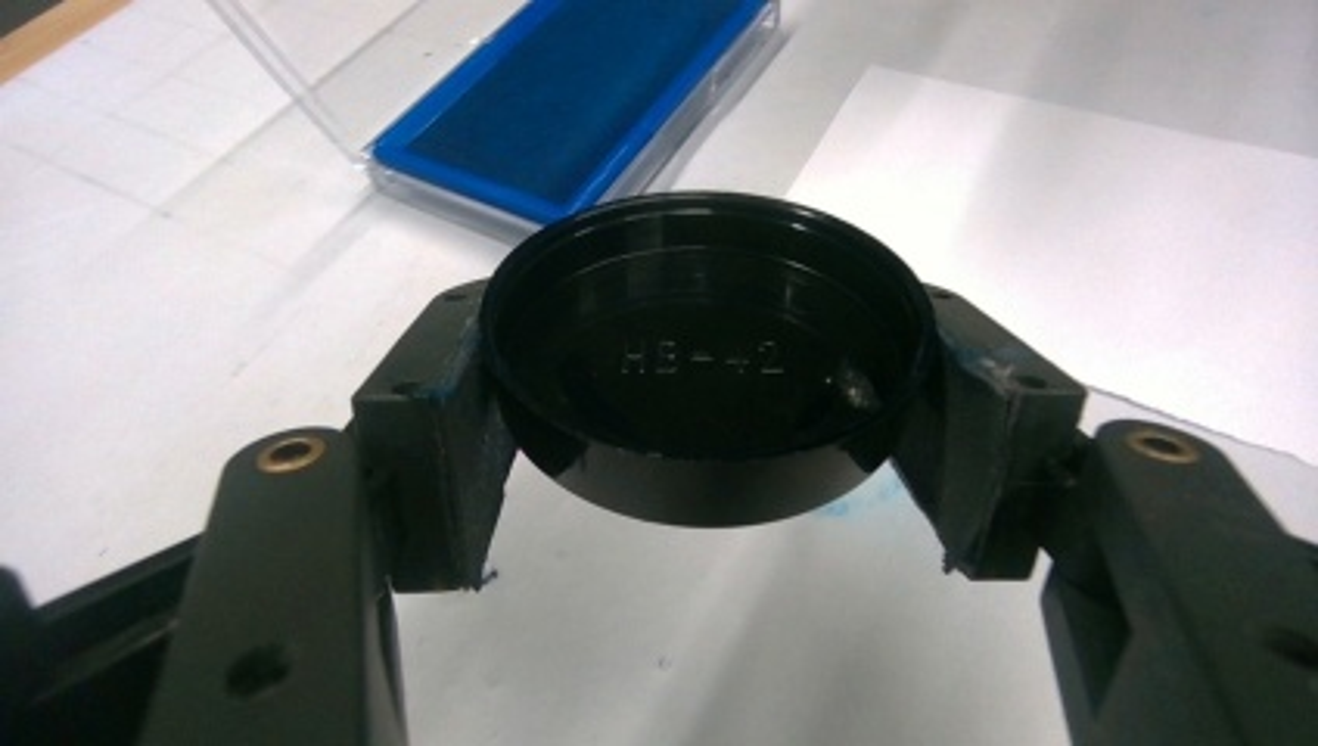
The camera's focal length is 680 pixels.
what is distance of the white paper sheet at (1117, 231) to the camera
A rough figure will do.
19 cm
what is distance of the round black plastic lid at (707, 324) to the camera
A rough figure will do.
9 cm
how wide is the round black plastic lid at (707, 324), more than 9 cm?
Nope
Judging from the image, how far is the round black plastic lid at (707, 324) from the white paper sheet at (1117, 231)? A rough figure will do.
16 cm
